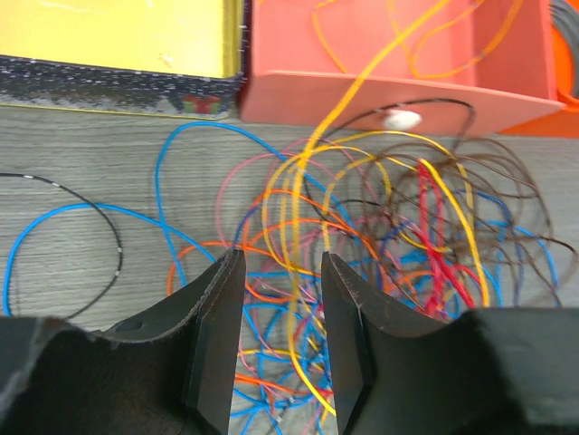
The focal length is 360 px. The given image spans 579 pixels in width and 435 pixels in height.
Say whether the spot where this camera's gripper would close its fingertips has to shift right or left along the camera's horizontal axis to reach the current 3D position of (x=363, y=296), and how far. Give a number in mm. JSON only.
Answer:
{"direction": "right", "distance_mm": 23}

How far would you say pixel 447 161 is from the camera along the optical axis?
25.3 cm

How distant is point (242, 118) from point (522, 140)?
226mm

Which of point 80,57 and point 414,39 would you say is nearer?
point 80,57

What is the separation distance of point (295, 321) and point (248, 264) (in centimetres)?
4.5

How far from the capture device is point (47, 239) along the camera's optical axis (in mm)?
186

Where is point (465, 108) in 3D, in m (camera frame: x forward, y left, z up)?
(0.208, -0.103, 0.066)

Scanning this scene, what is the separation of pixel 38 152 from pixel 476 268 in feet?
0.945

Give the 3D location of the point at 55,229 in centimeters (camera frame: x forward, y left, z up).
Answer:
(18.8, 12.5, -0.5)

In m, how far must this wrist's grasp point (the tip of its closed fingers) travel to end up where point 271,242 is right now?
0.069

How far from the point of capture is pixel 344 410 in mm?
92

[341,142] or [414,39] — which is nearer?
[341,142]

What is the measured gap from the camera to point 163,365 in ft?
0.171

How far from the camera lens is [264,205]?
0.716 ft

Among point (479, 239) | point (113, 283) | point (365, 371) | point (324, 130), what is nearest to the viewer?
point (365, 371)

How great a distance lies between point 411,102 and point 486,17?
0.433ft

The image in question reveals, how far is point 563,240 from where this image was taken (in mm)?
286

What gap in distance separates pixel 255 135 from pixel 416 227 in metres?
0.124

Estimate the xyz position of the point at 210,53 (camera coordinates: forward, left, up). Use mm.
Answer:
(213, 48, 100)

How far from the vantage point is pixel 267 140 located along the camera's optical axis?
223 millimetres

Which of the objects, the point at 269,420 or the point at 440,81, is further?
the point at 440,81

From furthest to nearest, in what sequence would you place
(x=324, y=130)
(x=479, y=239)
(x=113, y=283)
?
(x=479, y=239)
(x=324, y=130)
(x=113, y=283)

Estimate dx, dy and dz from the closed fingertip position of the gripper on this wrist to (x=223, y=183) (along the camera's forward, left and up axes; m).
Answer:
(0.064, 0.037, 0.040)

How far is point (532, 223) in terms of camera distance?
278 mm

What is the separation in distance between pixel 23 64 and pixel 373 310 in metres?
0.166

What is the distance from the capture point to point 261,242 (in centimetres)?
21.6

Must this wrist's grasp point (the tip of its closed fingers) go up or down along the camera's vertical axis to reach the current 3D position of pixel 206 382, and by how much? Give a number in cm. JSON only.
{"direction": "down", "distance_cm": 1.8}
